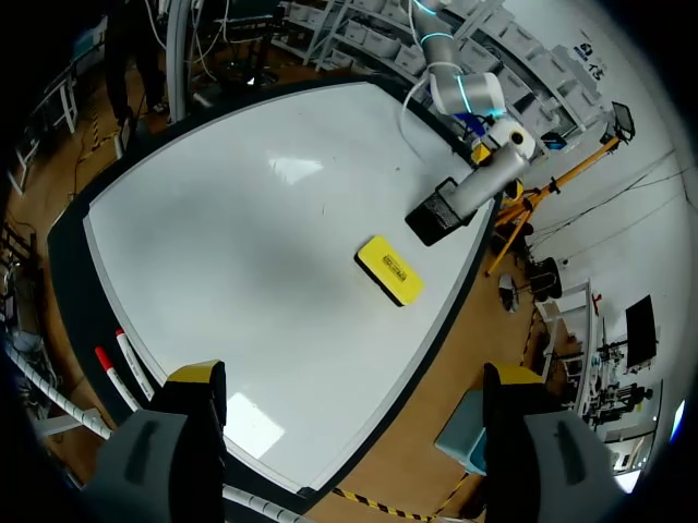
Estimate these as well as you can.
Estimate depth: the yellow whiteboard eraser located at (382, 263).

0.331m.

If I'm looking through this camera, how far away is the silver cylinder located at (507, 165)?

0.240m.

